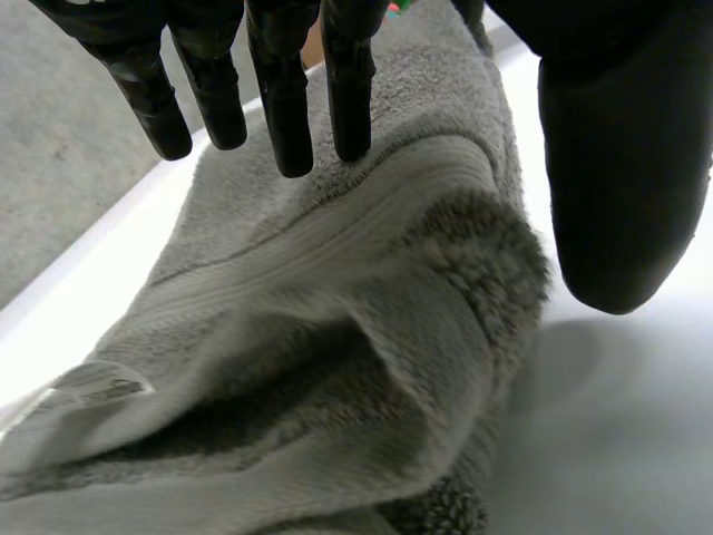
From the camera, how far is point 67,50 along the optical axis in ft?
2.38

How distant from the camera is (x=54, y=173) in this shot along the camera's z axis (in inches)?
26.33

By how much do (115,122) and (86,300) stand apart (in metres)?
0.51

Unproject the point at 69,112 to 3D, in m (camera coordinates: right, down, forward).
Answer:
(-0.471, -0.261, 0.709)

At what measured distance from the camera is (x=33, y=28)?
686 millimetres

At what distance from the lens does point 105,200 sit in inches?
28.70

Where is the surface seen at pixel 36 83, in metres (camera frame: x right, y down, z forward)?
(-0.499, -0.292, 0.672)

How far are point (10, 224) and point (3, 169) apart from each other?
80 millimetres

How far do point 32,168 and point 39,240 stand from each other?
11.0cm

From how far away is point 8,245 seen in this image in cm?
60.0

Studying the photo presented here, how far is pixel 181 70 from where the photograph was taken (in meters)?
0.92

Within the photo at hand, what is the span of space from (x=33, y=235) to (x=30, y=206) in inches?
1.71

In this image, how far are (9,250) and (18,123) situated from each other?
19.5cm

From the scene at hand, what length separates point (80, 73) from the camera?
736 millimetres

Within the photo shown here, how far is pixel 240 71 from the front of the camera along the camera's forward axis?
42.58 inches

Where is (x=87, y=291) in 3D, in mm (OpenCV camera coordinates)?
(-258, 19, 415)

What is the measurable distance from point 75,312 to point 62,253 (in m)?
0.34

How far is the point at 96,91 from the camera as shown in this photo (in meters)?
0.75
